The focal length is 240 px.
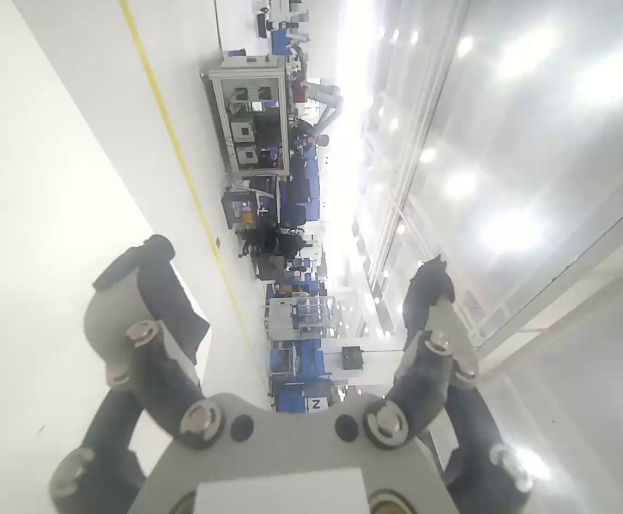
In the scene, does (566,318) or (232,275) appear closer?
(232,275)

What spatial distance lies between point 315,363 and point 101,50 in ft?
21.523

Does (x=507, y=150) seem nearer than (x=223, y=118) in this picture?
No

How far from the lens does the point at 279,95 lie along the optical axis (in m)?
2.911

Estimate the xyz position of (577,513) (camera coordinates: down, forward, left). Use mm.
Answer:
(3933, 3950, -4058)

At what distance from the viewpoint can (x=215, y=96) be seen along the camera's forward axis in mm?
2952

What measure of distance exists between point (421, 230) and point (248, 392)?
6209mm

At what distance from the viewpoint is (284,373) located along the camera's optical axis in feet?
20.552

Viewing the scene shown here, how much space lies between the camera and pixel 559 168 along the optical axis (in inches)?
164.93

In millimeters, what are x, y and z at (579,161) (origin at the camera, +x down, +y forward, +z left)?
(-1460, 3945, -4102)

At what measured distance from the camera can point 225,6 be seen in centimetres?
336.6

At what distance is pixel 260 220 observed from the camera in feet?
13.168

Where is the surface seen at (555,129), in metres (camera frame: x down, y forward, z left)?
(-2.065, 4.147, -3.954)

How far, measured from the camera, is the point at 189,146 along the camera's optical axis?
7.401 feet

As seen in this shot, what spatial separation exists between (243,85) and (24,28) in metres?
3.035

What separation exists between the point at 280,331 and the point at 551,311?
5.411 metres

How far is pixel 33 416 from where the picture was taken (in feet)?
0.945

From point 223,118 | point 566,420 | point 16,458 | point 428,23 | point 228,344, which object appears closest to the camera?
point 16,458

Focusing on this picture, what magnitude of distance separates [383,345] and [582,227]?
4728mm

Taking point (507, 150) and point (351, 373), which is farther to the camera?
point (351, 373)

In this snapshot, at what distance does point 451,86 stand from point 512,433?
7.597 m

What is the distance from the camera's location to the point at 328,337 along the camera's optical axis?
6.709 m

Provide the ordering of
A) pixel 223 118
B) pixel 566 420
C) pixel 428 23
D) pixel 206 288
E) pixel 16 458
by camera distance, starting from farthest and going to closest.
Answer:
1. pixel 428 23
2. pixel 566 420
3. pixel 223 118
4. pixel 206 288
5. pixel 16 458
